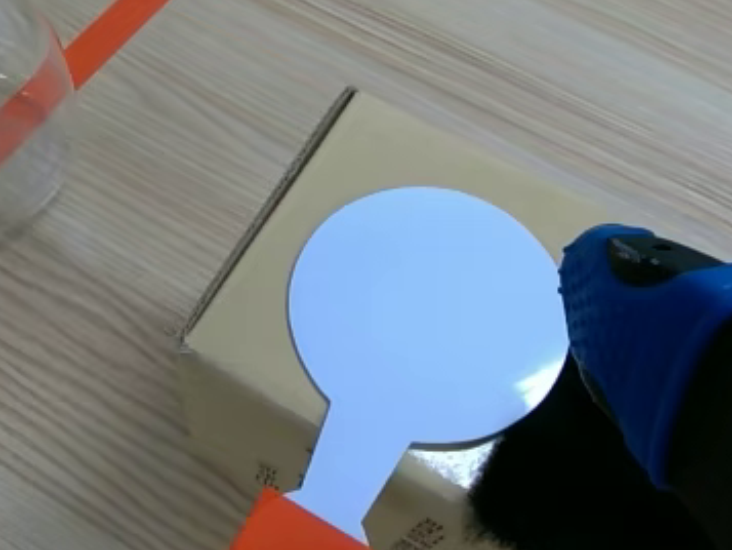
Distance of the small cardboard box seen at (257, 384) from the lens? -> 7.7 inches or so.
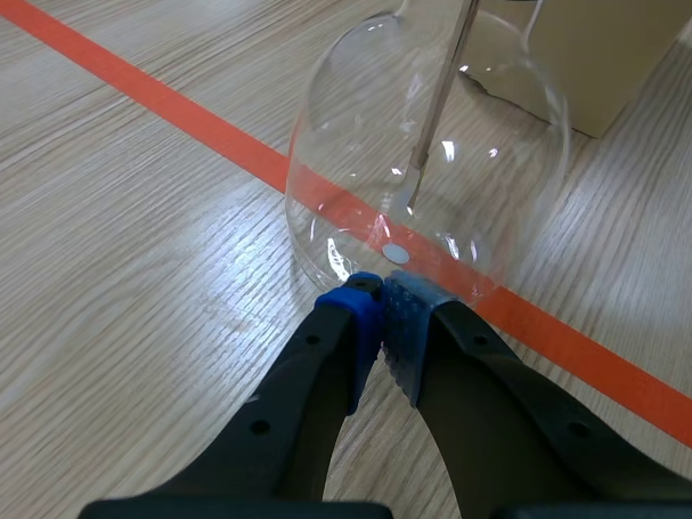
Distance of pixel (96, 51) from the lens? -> 10.3 inches or so.
